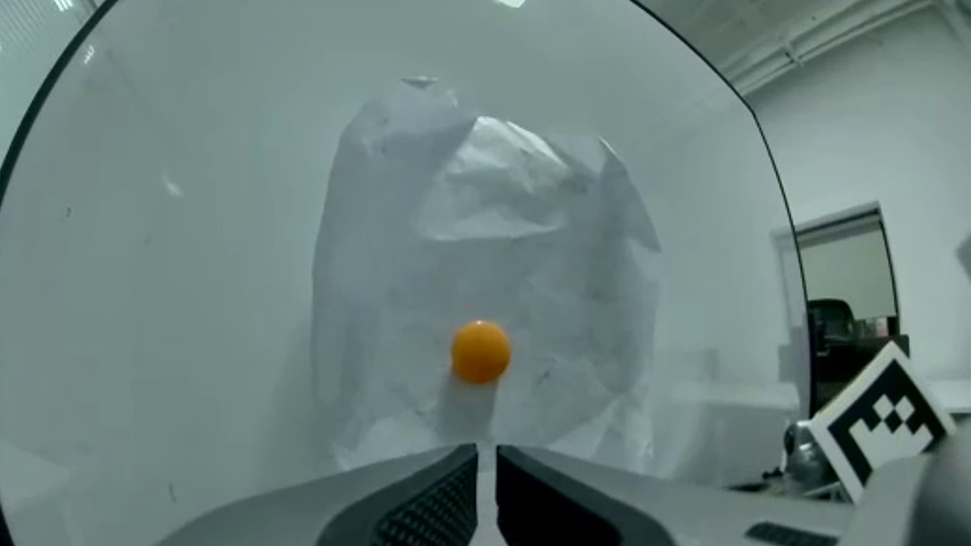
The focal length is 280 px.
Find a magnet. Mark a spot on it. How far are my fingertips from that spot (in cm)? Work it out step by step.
Where the fingertips would meet: at (508, 437), depth ≈ 11.0 cm
Magnet: at (480, 353), depth ≈ 13.2 cm
Ahead = object depth − fingertip depth = 13.2 − 11.0 = 2.2 cm
Right of the fingertips ≈ -1.2 cm
Down from the fingertips ≈ -3.2 cm
Total distance = √(ahead² + right² + down²) = √(2.2² + (-1.2)² + (-3.2)²) = 4.1 cm
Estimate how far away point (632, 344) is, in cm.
17.9
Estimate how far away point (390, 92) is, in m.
0.137
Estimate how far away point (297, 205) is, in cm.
11.4
